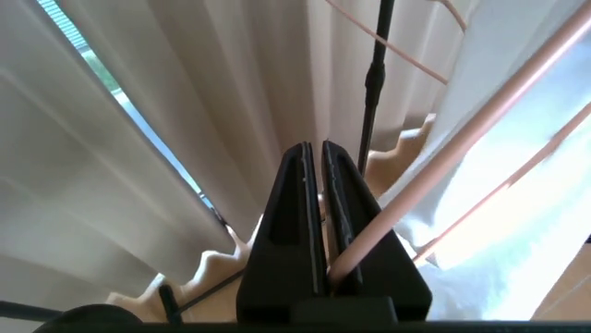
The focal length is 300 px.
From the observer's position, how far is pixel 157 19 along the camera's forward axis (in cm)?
48.9

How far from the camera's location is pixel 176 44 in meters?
0.535

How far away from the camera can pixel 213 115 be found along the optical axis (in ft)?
2.310

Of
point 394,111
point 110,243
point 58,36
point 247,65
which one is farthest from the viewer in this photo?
point 394,111

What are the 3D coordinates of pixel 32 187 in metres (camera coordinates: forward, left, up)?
(0.560, 0.489, -0.039)

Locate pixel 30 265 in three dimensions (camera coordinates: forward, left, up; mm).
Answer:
(690, 609, -228)

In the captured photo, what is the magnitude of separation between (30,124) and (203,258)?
844 millimetres

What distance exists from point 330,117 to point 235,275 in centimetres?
70.8

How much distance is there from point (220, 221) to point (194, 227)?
3.60 inches

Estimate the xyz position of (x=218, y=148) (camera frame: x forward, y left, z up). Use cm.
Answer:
(79.0, 19.5, 4.8)

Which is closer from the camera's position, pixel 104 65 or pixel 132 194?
pixel 104 65

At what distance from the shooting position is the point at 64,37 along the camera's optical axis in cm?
42.9

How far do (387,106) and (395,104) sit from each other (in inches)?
1.60

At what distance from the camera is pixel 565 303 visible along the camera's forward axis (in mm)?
983

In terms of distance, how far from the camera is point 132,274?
97.6 centimetres

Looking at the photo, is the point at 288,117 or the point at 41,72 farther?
the point at 288,117

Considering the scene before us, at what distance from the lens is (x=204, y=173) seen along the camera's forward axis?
792mm

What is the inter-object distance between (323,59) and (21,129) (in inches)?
23.59

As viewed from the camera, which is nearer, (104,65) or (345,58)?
(104,65)

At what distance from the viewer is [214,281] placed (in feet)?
3.797

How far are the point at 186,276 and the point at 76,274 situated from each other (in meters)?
0.388

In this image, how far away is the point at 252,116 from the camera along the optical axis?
29.57 inches

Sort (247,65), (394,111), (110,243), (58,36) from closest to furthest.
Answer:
(58,36) < (247,65) < (110,243) < (394,111)
